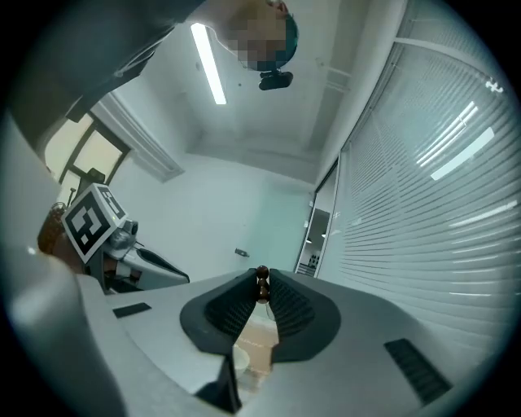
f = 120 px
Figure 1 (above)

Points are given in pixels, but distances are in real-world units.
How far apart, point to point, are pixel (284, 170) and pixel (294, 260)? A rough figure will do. Somewhere around 1.6 metres.
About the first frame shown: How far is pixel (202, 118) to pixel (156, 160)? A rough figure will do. Just about 1.5 metres.
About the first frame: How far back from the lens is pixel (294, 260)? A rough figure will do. Looks like 1.7 metres.
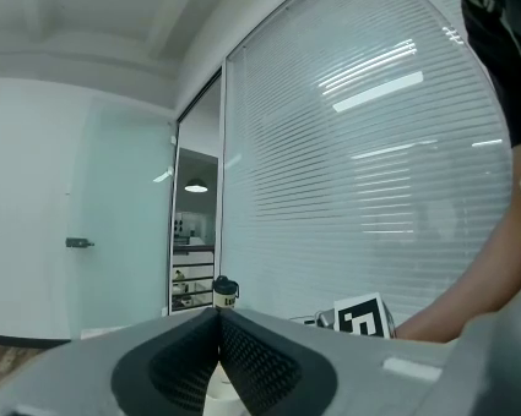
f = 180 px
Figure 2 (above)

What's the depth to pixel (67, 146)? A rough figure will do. Approximately 1.0 metres.
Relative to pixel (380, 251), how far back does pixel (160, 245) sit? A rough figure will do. Pixel (160, 245) is 1.0 metres farther back.
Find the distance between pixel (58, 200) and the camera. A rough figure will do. Looks like 0.9 metres.
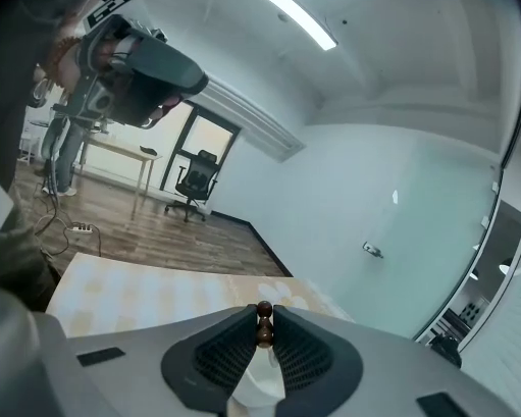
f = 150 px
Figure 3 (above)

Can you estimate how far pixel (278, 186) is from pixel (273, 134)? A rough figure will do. About 1.0 metres apart.
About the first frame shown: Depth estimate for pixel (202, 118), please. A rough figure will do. 2.5 metres.
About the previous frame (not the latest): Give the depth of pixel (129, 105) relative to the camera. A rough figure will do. Depth: 1.4 metres.
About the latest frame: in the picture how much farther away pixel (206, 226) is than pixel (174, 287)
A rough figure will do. About 2.3 metres.
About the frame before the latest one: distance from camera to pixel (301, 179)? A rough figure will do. 0.7 metres, roughly.
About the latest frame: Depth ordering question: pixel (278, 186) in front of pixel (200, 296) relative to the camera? nope
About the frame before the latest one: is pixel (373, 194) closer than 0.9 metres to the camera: yep
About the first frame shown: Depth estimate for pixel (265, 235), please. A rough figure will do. 1.8 metres.
